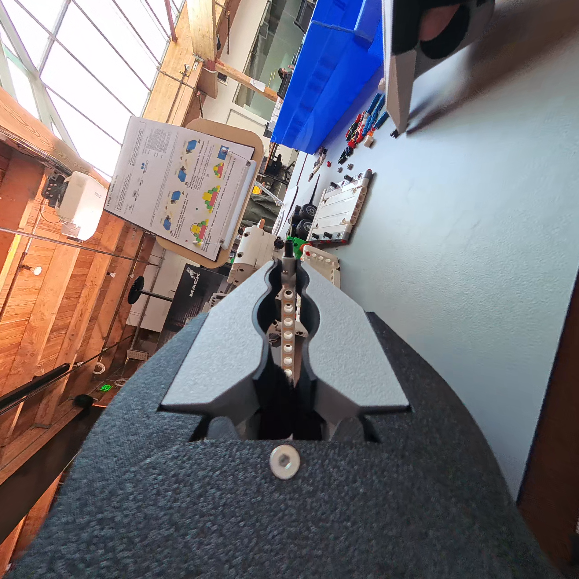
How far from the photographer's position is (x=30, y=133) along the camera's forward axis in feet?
7.528

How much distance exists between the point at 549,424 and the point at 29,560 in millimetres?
129

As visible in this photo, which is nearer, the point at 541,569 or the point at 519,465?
the point at 541,569

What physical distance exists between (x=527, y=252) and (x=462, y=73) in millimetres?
152

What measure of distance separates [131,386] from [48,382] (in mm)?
5920

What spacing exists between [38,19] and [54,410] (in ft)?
23.344

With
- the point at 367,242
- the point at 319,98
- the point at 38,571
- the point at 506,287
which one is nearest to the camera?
the point at 38,571

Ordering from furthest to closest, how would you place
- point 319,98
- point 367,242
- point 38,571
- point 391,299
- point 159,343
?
point 159,343 > point 319,98 > point 367,242 > point 391,299 > point 38,571

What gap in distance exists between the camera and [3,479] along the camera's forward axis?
12.222 ft

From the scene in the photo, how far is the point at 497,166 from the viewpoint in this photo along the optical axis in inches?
4.71

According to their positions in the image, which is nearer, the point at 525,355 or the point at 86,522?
the point at 86,522

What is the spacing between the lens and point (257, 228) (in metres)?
0.313

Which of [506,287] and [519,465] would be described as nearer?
[519,465]

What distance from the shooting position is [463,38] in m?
0.157

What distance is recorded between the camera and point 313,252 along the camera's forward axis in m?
0.248

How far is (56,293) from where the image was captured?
398.5cm

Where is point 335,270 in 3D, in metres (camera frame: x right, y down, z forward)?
(0.046, -0.019, 0.245)

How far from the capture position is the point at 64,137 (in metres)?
4.914

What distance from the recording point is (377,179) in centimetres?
23.5

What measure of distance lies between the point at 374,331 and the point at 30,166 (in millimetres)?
4333

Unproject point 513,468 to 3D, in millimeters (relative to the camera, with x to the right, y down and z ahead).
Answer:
(73, 58, 79)

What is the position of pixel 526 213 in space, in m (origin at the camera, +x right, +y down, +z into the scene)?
(0.096, -0.031, 0.100)

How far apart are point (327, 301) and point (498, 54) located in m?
0.178
